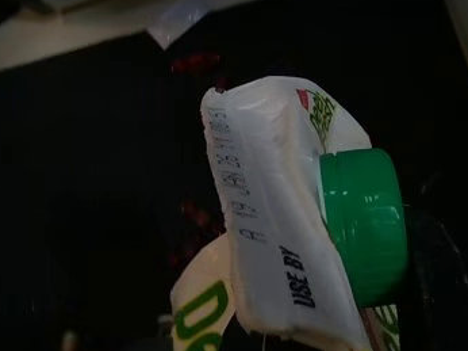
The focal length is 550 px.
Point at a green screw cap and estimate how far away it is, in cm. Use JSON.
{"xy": [361, 225], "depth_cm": 8.5}
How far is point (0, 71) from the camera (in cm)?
68.6
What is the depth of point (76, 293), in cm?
65.4
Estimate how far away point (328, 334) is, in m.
0.068
